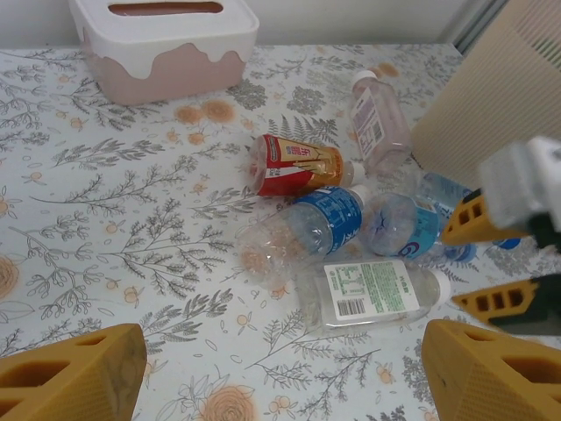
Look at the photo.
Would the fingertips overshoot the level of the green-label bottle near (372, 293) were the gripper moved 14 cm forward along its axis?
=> No.
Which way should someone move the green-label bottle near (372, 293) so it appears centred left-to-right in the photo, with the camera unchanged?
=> left
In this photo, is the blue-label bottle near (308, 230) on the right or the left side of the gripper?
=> right
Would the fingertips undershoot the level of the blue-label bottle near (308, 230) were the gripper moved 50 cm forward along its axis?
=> No.
